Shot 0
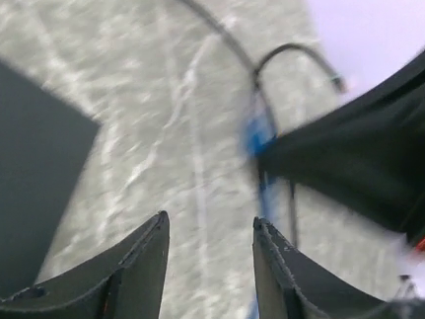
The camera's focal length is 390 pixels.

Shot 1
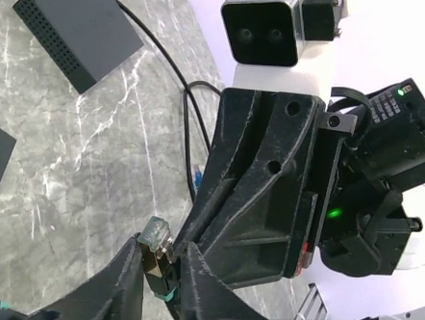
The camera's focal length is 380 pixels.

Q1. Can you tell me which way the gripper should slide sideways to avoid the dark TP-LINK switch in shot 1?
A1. right

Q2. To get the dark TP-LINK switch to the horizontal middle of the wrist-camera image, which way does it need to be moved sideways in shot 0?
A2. right

